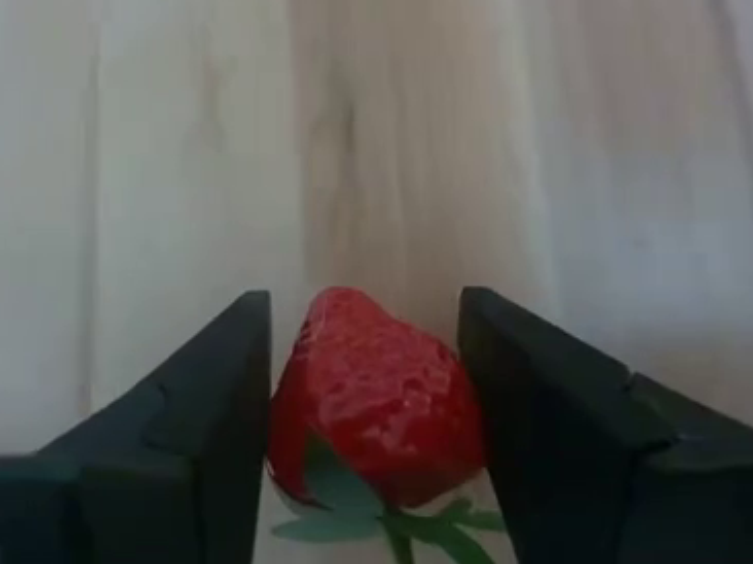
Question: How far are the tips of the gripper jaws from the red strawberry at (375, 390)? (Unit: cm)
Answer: 2

